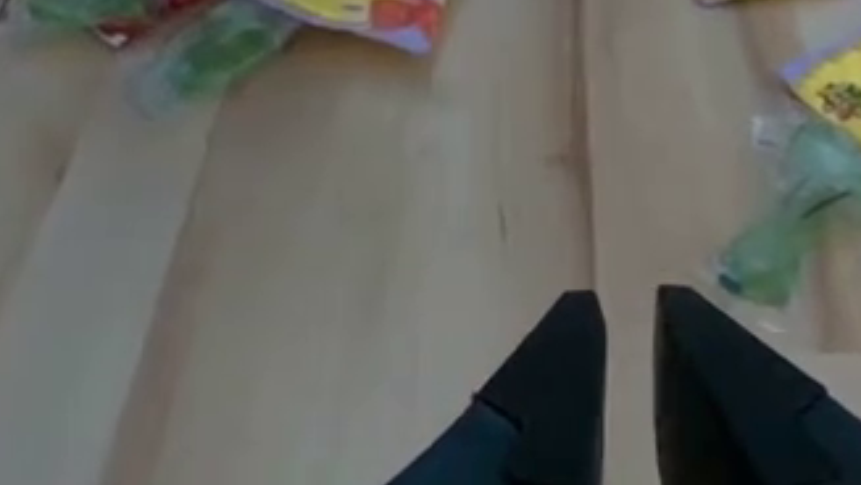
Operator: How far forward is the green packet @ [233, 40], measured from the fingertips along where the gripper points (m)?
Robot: About 0.238 m.
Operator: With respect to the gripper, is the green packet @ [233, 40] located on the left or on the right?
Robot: The green packet @ [233, 40]? left.
